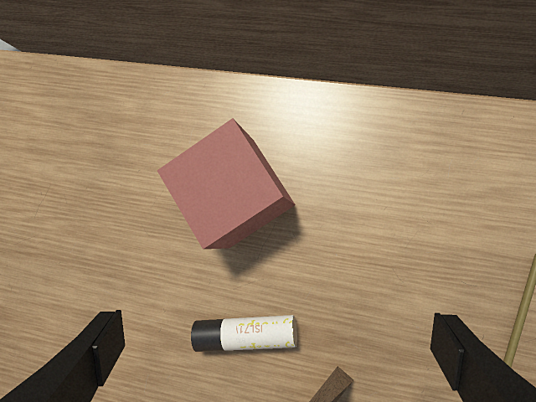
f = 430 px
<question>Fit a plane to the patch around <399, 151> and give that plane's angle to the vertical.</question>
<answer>About 90 deg</answer>
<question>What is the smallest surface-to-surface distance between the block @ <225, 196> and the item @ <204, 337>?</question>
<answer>About 4.8 cm</answer>
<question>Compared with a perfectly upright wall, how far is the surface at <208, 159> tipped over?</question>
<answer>About 90 deg</answer>
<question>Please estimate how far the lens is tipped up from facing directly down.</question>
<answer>About 12 deg</answer>
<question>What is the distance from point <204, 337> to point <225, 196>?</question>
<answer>About 10.1 cm</answer>
